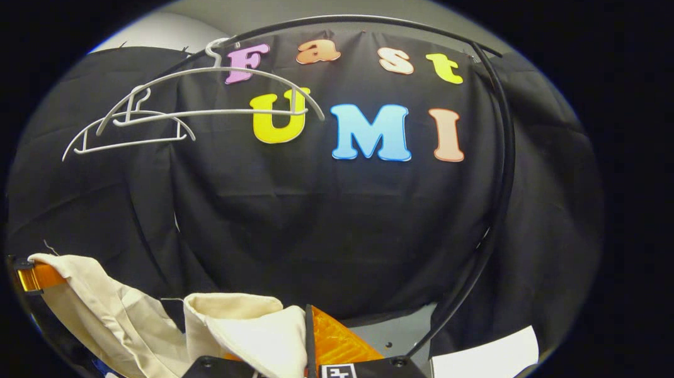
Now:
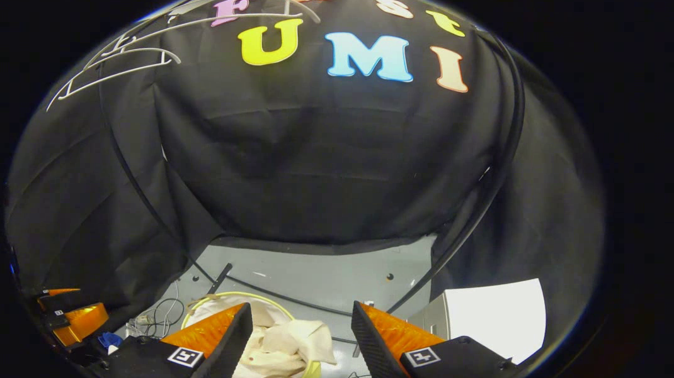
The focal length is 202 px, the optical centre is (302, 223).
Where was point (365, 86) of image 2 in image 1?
[366, 169]
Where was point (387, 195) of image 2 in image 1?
[387, 274]
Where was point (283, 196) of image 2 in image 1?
[288, 275]
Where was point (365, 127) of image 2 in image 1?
[365, 213]
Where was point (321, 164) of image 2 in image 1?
[324, 248]
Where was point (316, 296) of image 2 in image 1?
hidden
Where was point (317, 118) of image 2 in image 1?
[321, 205]
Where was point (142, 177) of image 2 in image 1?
[154, 240]
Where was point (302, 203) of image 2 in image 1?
[306, 283]
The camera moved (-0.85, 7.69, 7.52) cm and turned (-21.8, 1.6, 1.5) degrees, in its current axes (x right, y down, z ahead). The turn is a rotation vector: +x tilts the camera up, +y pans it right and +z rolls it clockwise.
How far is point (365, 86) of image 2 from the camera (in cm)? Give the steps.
Match in image 1: (366, 169)
Lens distortion: too large to triangulate
Depth by eye ≈ 61.4 cm
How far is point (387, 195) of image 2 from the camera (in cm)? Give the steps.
Match in image 1: (387, 274)
Lens distortion: too large to triangulate
Depth by eye ≈ 101.4 cm
